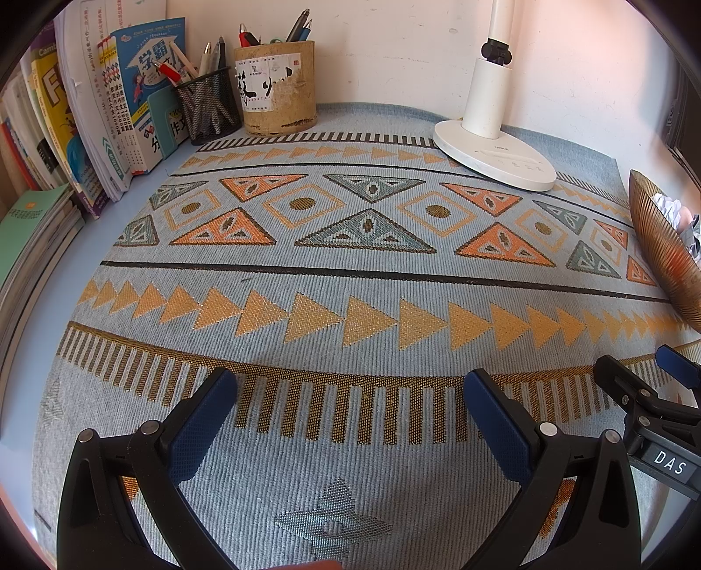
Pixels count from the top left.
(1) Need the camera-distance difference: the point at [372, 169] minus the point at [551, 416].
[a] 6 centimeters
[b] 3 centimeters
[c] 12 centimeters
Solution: [c]
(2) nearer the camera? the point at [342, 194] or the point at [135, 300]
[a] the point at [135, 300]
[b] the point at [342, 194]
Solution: [a]
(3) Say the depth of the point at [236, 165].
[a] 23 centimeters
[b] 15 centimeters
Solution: [a]
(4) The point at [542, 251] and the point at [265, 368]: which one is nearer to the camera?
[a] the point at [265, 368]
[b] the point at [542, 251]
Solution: [a]
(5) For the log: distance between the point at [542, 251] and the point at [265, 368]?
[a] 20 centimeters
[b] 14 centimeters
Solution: [a]
